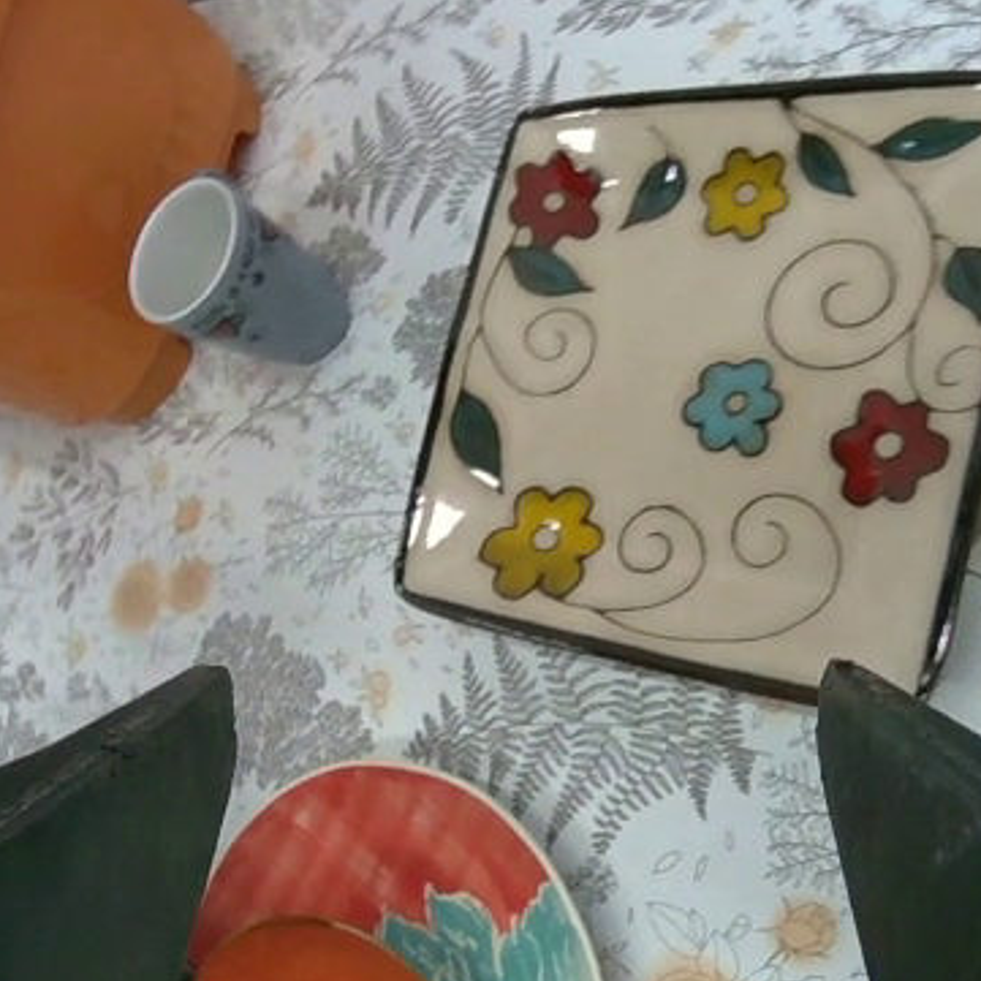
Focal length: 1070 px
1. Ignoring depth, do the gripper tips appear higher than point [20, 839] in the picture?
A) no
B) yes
B
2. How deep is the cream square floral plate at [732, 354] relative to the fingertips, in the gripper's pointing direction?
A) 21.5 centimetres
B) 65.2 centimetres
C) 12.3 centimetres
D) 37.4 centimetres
A
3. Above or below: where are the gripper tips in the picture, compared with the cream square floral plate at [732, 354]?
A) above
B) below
B
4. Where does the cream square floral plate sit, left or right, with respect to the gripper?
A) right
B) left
A
